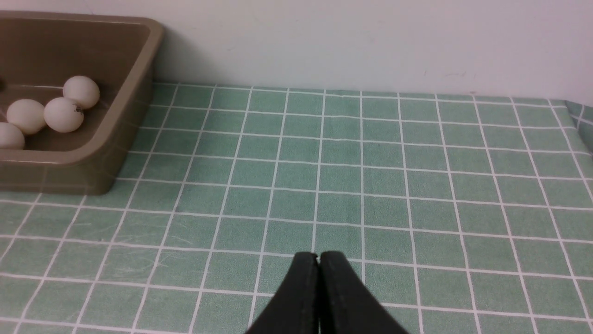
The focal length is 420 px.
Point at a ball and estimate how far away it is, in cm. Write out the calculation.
Pixel: (62, 112)
Endpoints: (63, 97), (63, 132)
Span in the image = 132 - 97 = 35 px
Real span ~ 3.9 cm
Distance = focal length * real span / span in the image = 420 * 3.9 / 35 = 46.8 cm
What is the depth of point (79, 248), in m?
0.405
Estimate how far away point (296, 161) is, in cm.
47.9
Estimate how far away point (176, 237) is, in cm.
41.3
